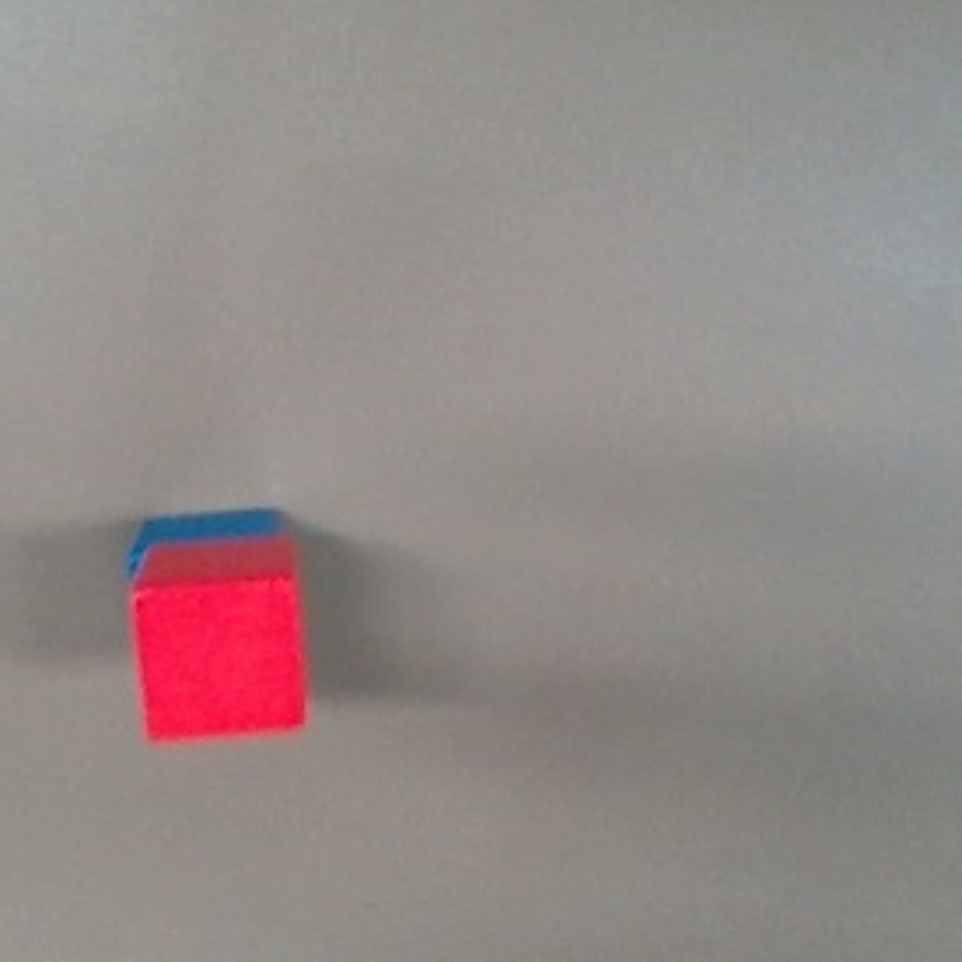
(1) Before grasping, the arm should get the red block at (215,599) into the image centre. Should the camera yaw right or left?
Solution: left
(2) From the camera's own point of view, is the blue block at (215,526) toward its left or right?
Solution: left
